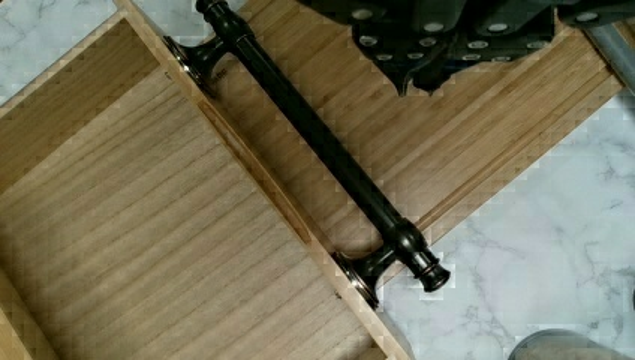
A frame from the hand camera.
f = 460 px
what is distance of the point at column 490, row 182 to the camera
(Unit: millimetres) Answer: 423 mm
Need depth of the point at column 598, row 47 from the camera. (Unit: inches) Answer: 16.5 in
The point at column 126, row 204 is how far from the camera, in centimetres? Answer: 44.4 cm
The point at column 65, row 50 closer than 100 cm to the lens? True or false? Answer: true
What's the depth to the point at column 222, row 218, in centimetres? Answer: 43.5 cm
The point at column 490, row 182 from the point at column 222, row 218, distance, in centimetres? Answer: 25.0 cm
